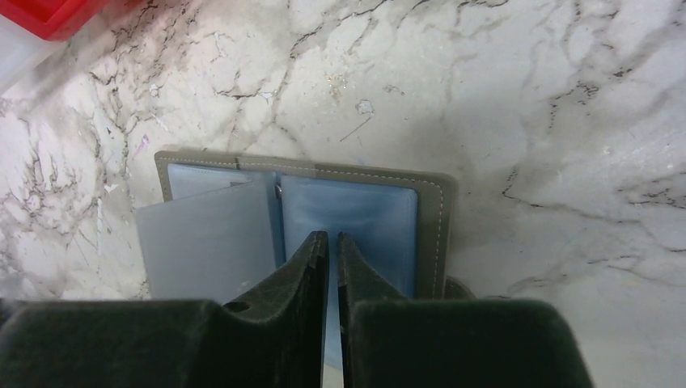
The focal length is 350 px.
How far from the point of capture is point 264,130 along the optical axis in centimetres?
16.3

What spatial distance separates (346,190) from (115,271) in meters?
0.242

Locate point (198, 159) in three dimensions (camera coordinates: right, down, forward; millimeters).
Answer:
(-80, -20, 192)

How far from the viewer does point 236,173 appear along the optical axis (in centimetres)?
17.2

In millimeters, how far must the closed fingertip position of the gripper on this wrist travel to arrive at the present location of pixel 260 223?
41

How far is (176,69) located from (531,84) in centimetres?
16.5

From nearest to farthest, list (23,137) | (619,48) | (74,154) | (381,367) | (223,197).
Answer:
1. (381,367)
2. (619,48)
3. (223,197)
4. (74,154)
5. (23,137)

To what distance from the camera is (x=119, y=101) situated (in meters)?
0.213

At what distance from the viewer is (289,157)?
0.160 m

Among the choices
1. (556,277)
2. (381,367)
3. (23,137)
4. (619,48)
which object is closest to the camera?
(381,367)

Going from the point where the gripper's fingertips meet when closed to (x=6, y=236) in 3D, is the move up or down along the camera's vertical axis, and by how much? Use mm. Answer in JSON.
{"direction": "down", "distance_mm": 27}

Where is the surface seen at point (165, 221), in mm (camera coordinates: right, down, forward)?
(-90, 12, 175)

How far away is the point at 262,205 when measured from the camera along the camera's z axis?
16.5 centimetres

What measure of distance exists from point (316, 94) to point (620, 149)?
0.105 metres

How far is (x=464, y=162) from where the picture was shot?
123 mm

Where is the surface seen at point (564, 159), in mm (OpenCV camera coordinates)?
(68, -11, 107)

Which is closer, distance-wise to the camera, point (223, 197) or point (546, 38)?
point (546, 38)

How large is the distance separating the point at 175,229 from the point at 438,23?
0.151 m

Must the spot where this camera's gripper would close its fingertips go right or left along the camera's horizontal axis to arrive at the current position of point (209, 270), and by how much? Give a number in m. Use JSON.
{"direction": "left", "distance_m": 0.065}

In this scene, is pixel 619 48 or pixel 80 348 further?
pixel 619 48

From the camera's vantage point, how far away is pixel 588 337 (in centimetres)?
11.9

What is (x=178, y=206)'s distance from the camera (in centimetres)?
17.3

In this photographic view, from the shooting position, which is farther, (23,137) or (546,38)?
(23,137)

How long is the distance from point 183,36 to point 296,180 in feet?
0.306

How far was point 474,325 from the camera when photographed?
3.2 cm

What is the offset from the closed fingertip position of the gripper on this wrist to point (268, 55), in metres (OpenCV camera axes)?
(-0.028, -0.079, 0.001)

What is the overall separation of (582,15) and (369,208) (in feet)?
0.297
